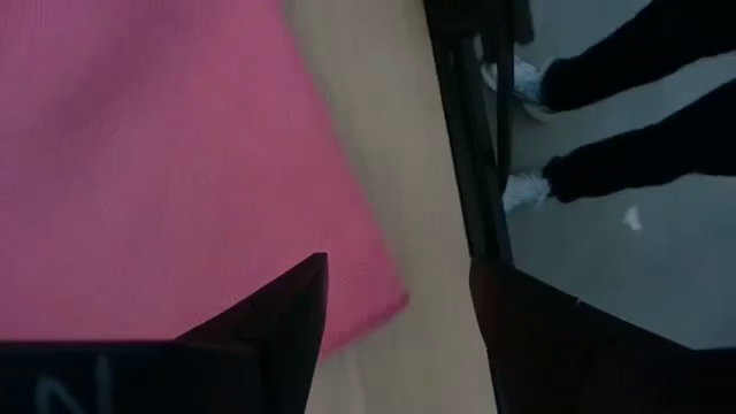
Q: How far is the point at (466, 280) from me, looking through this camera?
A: Roughly 0.158 m
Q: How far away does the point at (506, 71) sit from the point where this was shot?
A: Roughly 0.144 m
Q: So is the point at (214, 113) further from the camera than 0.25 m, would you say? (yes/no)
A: No
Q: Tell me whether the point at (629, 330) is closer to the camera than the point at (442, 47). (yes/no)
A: Yes
